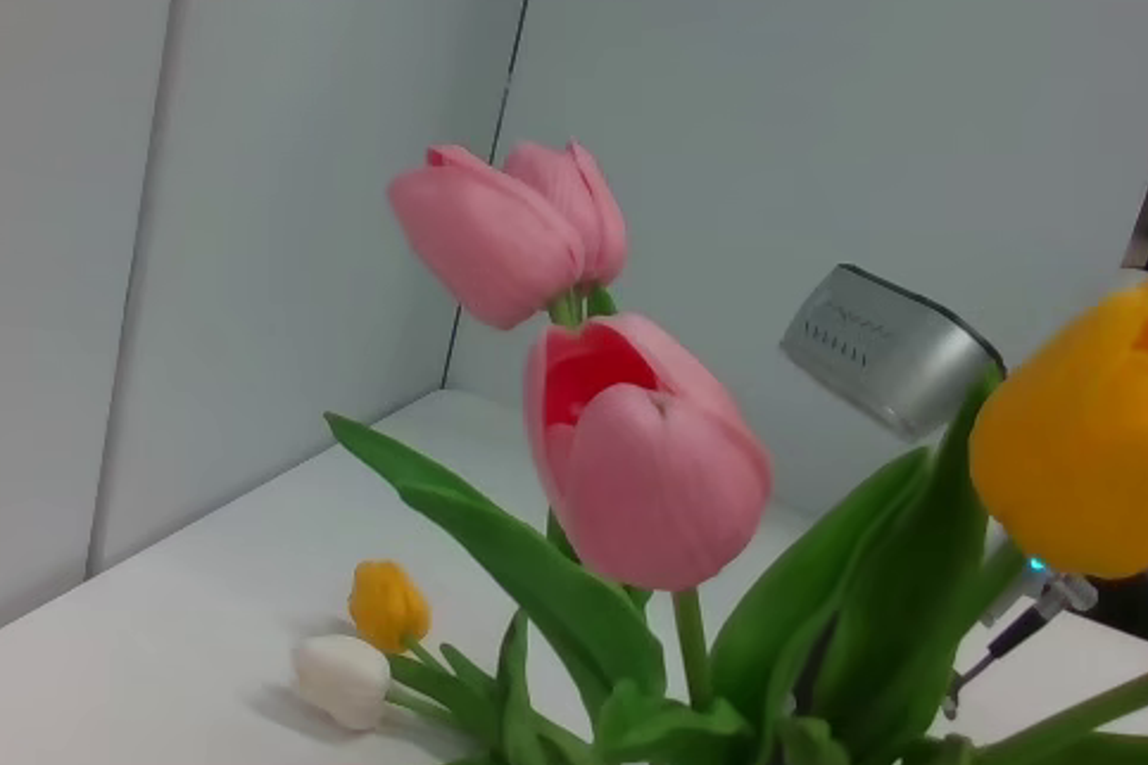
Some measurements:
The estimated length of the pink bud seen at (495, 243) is 42 millimeters.
